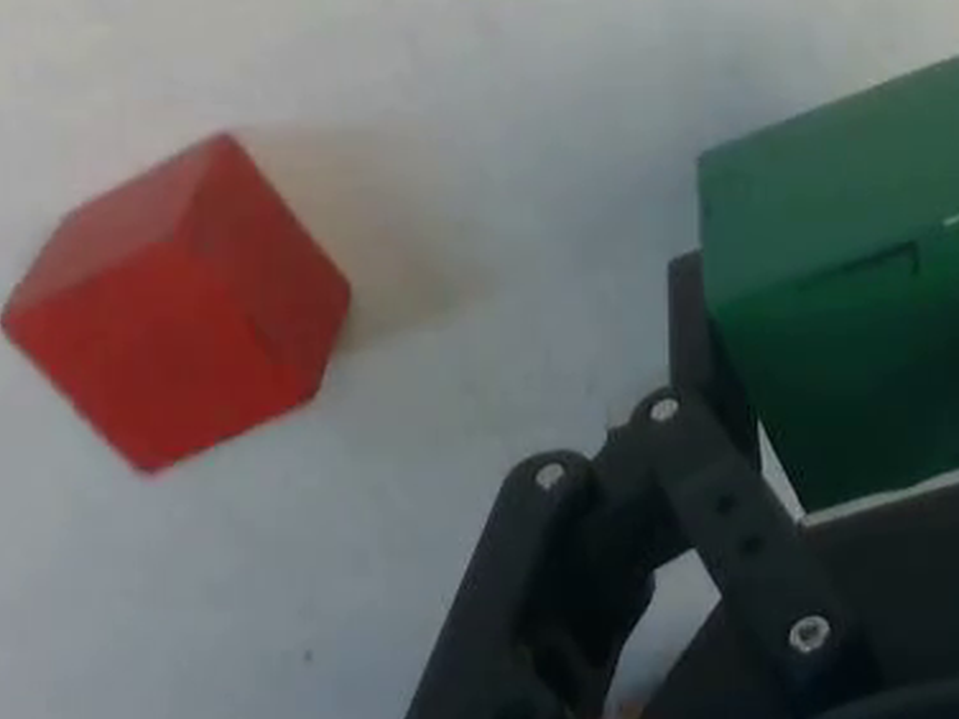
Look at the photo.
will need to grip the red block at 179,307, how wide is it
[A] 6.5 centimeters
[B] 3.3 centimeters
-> A
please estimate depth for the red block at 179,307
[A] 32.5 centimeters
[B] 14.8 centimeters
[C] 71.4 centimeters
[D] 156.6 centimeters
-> A
